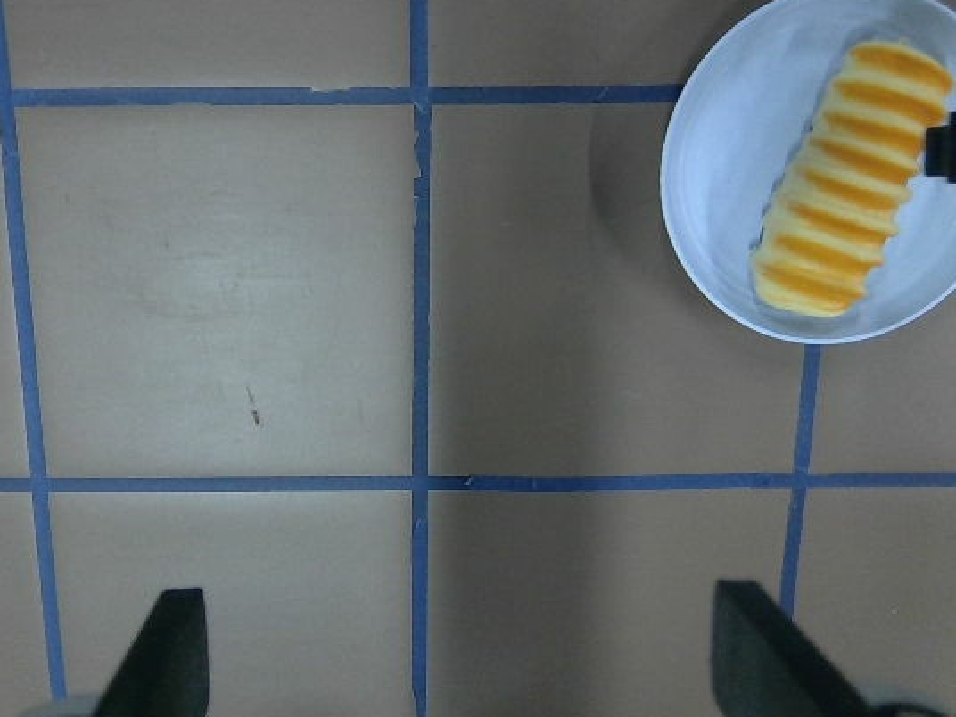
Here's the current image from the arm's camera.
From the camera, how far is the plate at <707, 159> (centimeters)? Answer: About 47.8 cm.
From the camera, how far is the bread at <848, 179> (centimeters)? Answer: About 44.2 cm.
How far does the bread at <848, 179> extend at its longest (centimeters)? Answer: About 15.1 cm.
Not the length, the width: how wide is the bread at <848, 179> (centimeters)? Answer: About 6.2 cm.
